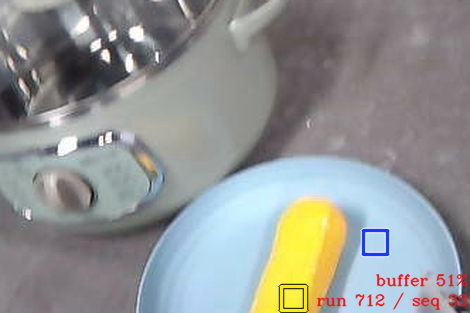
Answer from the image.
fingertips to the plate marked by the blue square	302 millimetres
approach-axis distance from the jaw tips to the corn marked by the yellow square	204 millimetres
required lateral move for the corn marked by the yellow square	right
